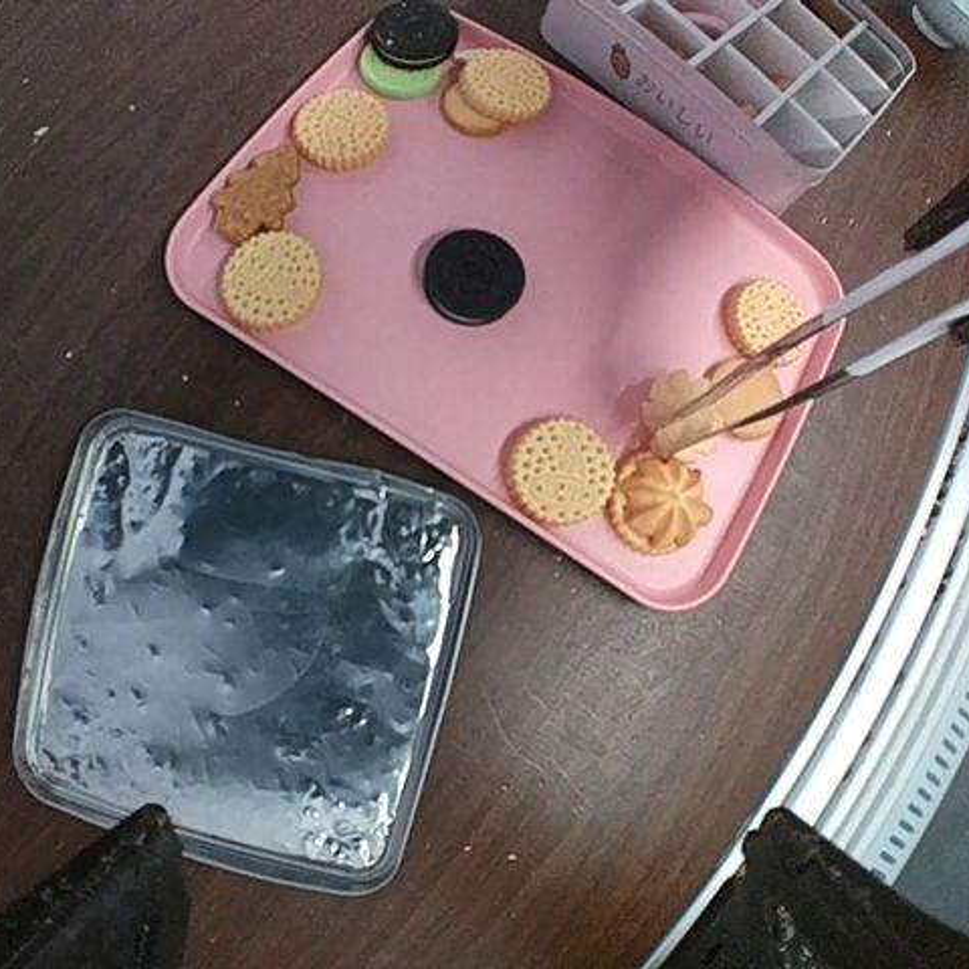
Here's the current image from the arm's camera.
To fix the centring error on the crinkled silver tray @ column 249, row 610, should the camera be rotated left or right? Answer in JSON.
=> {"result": "left"}
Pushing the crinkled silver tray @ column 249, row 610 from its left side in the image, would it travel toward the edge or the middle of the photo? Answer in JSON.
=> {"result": "the middle"}
